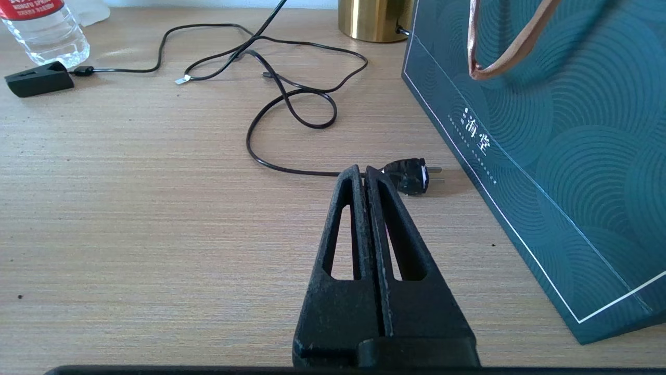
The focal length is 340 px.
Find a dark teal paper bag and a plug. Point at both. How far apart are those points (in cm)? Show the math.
Dark teal paper bag: pixel (551, 128), depth ≈ 20.8 cm
Plug: pixel (408, 172), depth ≈ 28.9 cm
Gap in the image plane ≈ 7.6 cm
Depth gap = 28.9 - 20.8 = 8.1 cm
Total distance = √(gap in the image plane² + depth gap²) = √(7.6² + 8.1²) = 11.1 cm
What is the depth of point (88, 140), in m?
0.35
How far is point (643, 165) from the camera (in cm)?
16.1
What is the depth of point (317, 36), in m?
0.49
